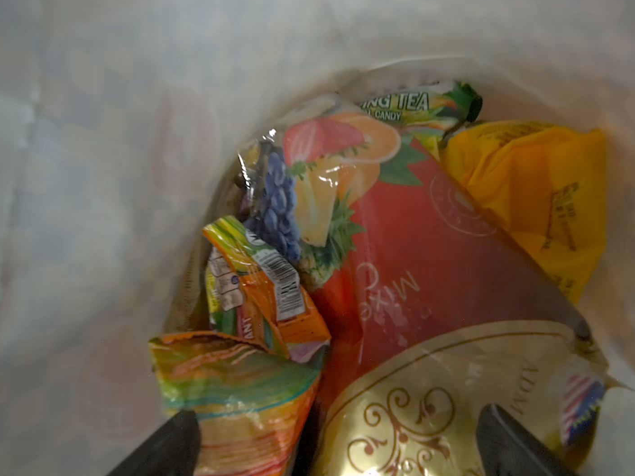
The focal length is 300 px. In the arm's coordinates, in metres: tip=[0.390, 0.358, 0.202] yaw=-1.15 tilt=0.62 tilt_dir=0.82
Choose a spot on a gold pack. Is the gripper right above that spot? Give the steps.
Gold pack: at (408, 439)
Going straight down, the gripper lands at: (352, 407)
Offset right in the picture ≈ 0.020 m
Offset up in the picture ≈ -0.008 m
Picture right, in the arm's axes = (cos(yaw), sin(yaw)) = (cos(-1.15), sin(-1.15)) = (0.408, -0.913)
Picture up, in the arm's axes = (-sin(yaw), cos(yaw)) = (0.913, 0.408)
Move = offset right * picture right + offset up * picture up = 0.020 * (0.408, -0.913) + (-0.008) * (0.913, 0.408) = (0.001, -0.022) m
New position = tip + move = (0.390, 0.358) + (0.001, -0.022) = (0.391, 0.336) m
Length of the move = sqrt(0.001^2 + (-0.022)^2) = 0.022 m
Lined up (within 0.02 m)? 0.022 >= 0.02, so no
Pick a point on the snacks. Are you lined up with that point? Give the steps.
Snacks: at (384, 297)
Going straight down, the gripper lands at: (352, 407)
Offset right in the picture ≈ 0.011 m
Offset up in the picture ≈ 0.037 m
Picture right, in the arm's axes = (cos(yaw), sin(yaw)) = (cos(-1.15), sin(-1.15)) = (0.408, -0.913)
Picture up, in the arm's axes = (-sin(yaw), cos(yaw)) = (0.913, 0.408)
Move = offset right * picture right + offset up * picture up = 0.011 * (0.408, -0.913) + 0.037 * (0.913, 0.408) = (0.038, 0.005) m
New position = tip + move = (0.390, 0.358) + (0.038, 0.005) = (0.428, 0.363) m
Length of the move = sqrt(0.038^2 + 0.005^2) = 0.038 m
Lined up (within 0.02 m)? 0.038 >= 0.02, so no
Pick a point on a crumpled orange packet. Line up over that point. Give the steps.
Crumpled orange packet: at (234, 395)
Going straight down, the gripper lands at: (352, 407)
Offset right in the picture ≈ -0.037 m
Offset up in the picture ≈ 0.006 m
Picture right, in the arm's axes = (cos(yaw), sin(yaw)) = (cos(-1.15), sin(-1.15)) = (0.408, -0.913)
Picture up, in the arm's axes = (-sin(yaw), cos(yaw)) = (0.913, 0.408)
Move = offset right * picture right + offset up * picture up = -0.037 * (0.408, -0.913) + 0.006 * (0.913, 0.408) = (-0.010, 0.036) m
New position = tip + move = (0.390, 0.358) + (-0.010, 0.036) = (0.380, 0.394) m
Length of the move = sqrt((-0.010)^2 + 0.036^2) = 0.037 m
Already lined up (within 0.02 m)? 0.037 >= 0.02, so no
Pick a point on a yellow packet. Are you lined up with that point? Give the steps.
Yellow packet: at (536, 189)
Going straight down, the gripper lands at: (352, 407)
Offset right in the picture ≈ 0.080 m
Offset up in the picture ≈ 0.086 m
Picture right, in the arm's axes = (cos(yaw), sin(yaw)) = (cos(-1.15), sin(-1.15)) = (0.408, -0.913)
Picture up, in the arm's axes = (-sin(yaw), cos(yaw)) = (0.913, 0.408)
Move = offset right * picture right + offset up * picture up = 0.080 * (0.408, -0.913) + 0.086 * (0.913, 0.408) = (0.111, -0.038) m
New position = tip + move = (0.390, 0.358) + (0.111, -0.038) = (0.501, 0.320) m
Length of the move = sqrt(0.111^2 + (-0.038)^2) = 0.117 m
Lined up (within 0.02 m)? 0.117 >= 0.02, so no
